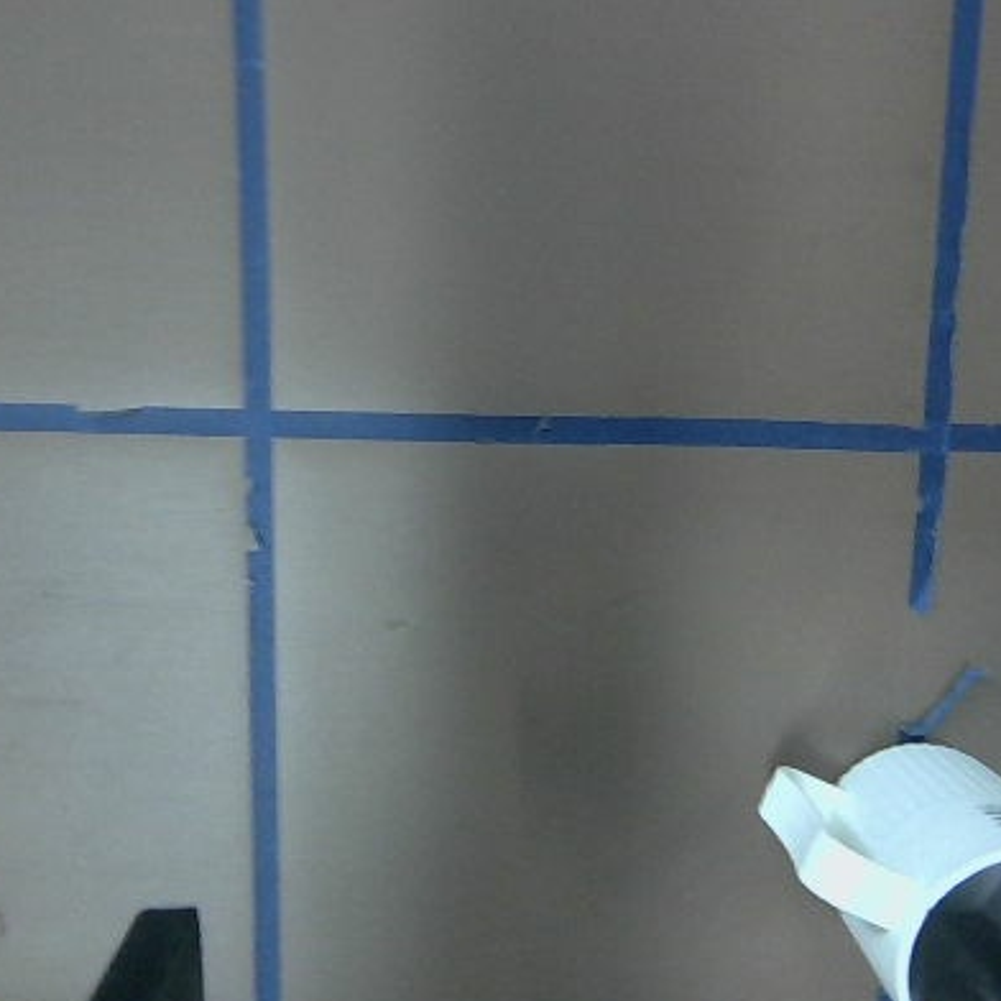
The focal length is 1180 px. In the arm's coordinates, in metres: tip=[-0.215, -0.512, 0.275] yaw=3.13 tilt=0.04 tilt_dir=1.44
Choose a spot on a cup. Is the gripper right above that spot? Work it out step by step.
Cup: at (923, 828)
Going straight down, the gripper lands at: (499, 561)
Gap right in the picture ≈ 0.133 m
Gap up in the picture ≈ -0.076 m
Picture right, in the arm's axes = (cos(yaw), sin(yaw)) = (cos(3.13), sin(3.13)) = (-1.000, 0.012)
Picture up, in the arm's axes = (-sin(yaw), cos(yaw)) = (-0.012, -1.000)
Move = gap right × picture right + gap up × picture up = 0.133 × (-1.000, 0.012) + (-0.076) × (-0.012, -1.000) = (-0.132, 0.078) m
Target = tip + move = (-0.215, -0.512) + (-0.132, 0.078) = (-0.347, -0.434) m
Length of the move = √((-0.132)² + 0.078²) = 0.153 m
Lined up (within 0.02 m)? 0.153 ≥ 0.02, so no
